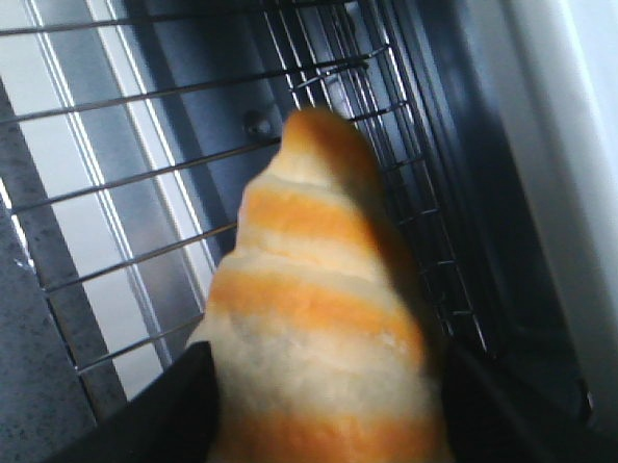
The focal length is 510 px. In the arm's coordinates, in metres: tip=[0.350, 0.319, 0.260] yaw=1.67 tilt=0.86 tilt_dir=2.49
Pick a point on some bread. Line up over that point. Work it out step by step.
Bread: at (313, 312)
Spot straight below the gripper: (340, 377)
Offset right in the image ≈ -0.016 m
Offset up in the image ≈ 0.014 m
Image right, in the arm's axes = (cos(yaw), sin(yaw)) = (cos(1.67), sin(1.67)) = (-0.099, 0.995)
Image up, in the arm's axes = (-sin(yaw), cos(yaw)) = (-0.995, -0.099)
Move = offset right · image right + offset up · image up = -0.016 · (-0.099, 0.995) + 0.014 · (-0.995, -0.099) = (-0.012, -0.017) m
New position = tip + move = (0.350, 0.319) + (-0.012, -0.017) = (0.338, 0.302) m
Length of the move = √((-0.012)² + (-0.017)²) = 0.021 m
Lined up already (within 0.02 m)? 0.021 ≥ 0.02, so no
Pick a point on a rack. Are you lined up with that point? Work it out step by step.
Rack: at (136, 177)
Spot straight below the gripper: (340, 377)
Offset right in the image ≈ -0.019 m
Offset up in the image ≈ 0.075 m
Image right, in the arm's axes = (cos(yaw), sin(yaw)) = (cos(1.67), sin(1.67)) = (-0.099, 0.995)
Image up, in the arm's axes = (-sin(yaw), cos(yaw)) = (-0.995, -0.099)
Move = offset right · image right + offset up · image up = -0.019 · (-0.099, 0.995) + 0.075 · (-0.995, -0.099) = (-0.073, -0.026) m
New position = tip + move = (0.350, 0.319) + (-0.073, -0.026) = (0.277, 0.293) m
Length of the move = √((-0.073)² + (-0.026)²) = 0.077 m
Lined up (within 0.02 m)? 0.077 ≥ 0.02, so no
